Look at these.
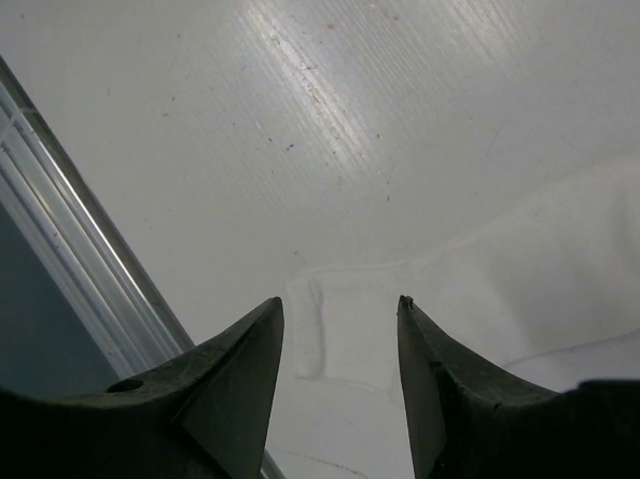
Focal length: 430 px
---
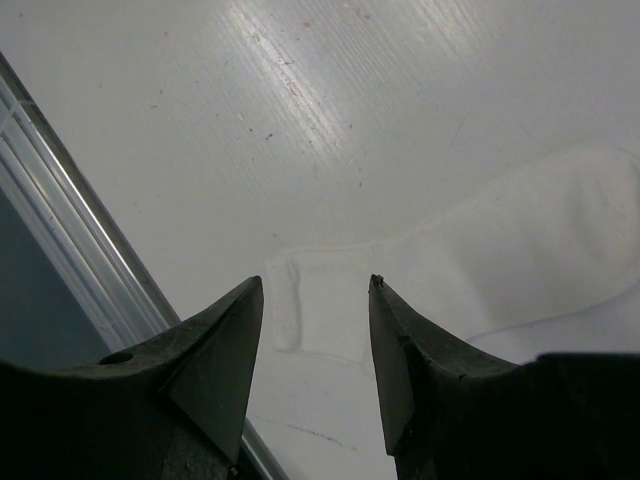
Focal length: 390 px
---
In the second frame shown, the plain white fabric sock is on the right.
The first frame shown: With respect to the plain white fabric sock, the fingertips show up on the left side of the frame.
